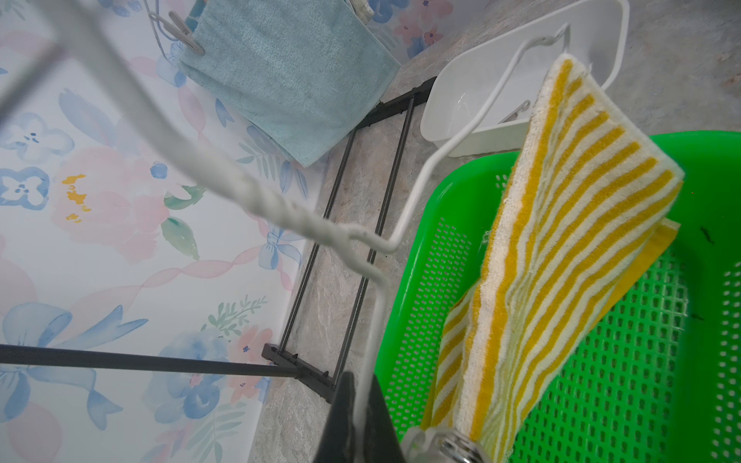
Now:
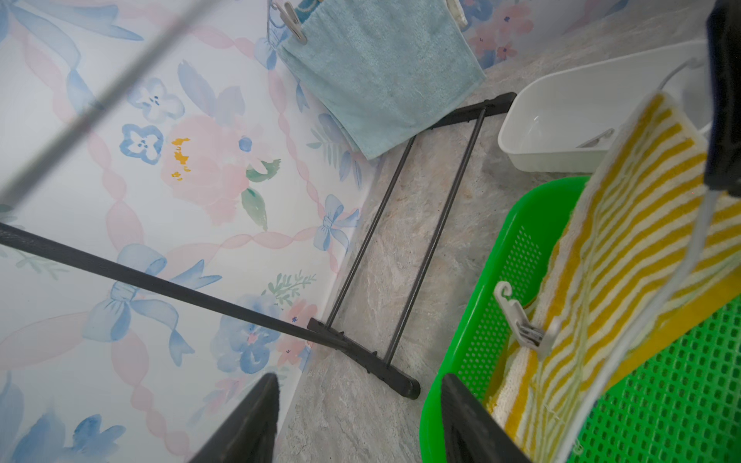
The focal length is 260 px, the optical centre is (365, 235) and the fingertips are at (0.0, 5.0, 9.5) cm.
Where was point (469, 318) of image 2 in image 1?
[392, 329]
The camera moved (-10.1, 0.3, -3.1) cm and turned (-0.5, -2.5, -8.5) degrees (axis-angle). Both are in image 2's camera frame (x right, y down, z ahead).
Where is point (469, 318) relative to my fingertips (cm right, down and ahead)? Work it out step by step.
In image 1: (392, 329)
Lens distortion: small
Corrected for the turn = (392, 329) rotated by (0.5, 2.5, 8.5) degrees = (389, 331)
Parallax in x = 389 − 469 = -80 px
Pixels from centre = 389 − 365 = 24 px
Depth = (focal length × move right − pixels from centre × move ahead) / parallax = (260 × (-10.1) − 24 × (-3.1)) / (-80) = (-2626 − (-74.4)) / (-80) = -2551.6 / (-80) = 31.9 cm
Right of the camera ≈ 12.8 cm
Down from the camera ≈ 9.6 cm
Offset = (right, down, depth) − fingertips = (12.8, 9.6, 31.9) − (0.0, 5.0, 9.5) = (12.8, 4.6, 22.4) cm
Is that point where the fingertips would close? no
